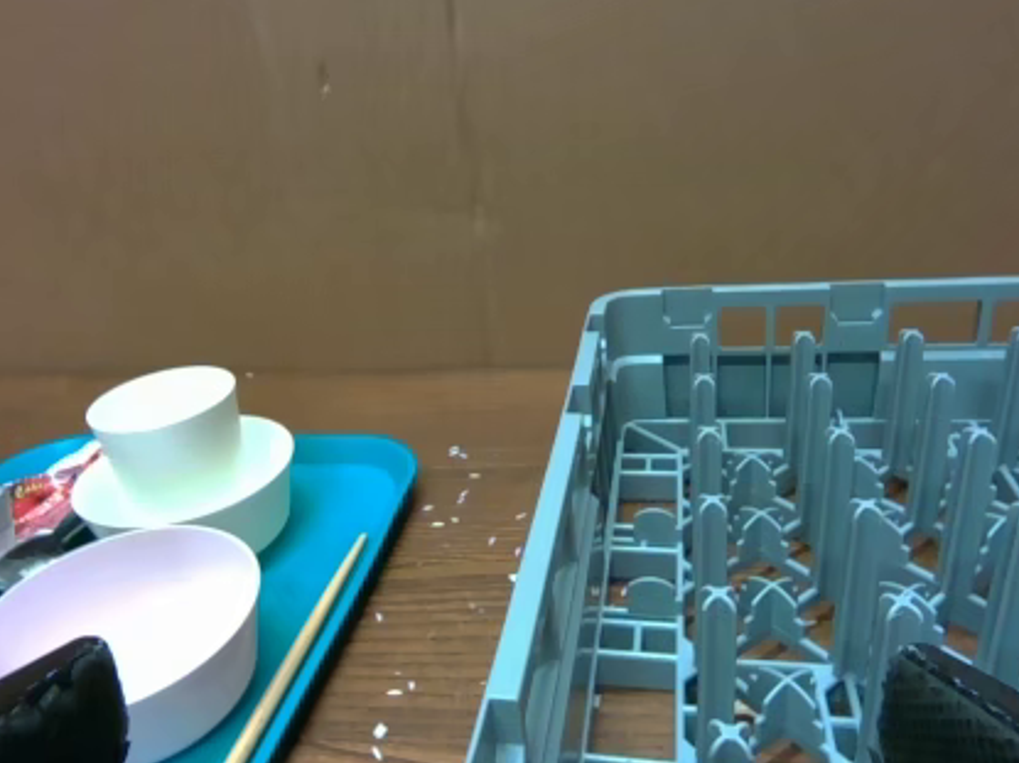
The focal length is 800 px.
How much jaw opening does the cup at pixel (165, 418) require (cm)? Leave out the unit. 6.9
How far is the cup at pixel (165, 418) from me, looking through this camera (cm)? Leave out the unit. 40.4
